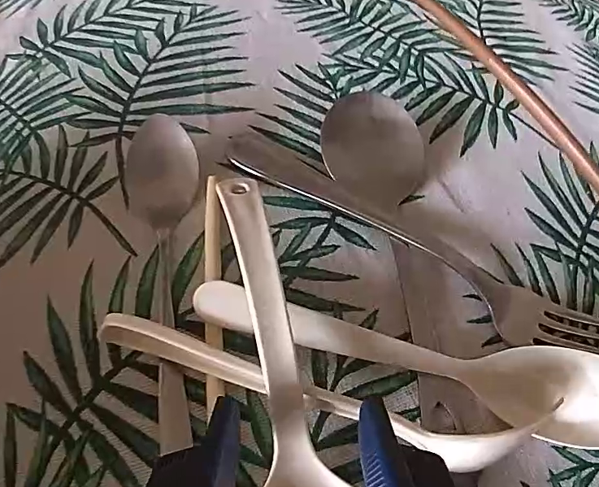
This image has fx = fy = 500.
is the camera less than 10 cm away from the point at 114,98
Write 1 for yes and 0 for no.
0

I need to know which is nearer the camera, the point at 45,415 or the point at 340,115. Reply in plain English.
The point at 45,415 is closer to the camera.

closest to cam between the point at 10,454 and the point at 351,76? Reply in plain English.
Should be the point at 10,454.

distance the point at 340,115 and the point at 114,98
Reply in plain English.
Somewhere around 10.8 cm.

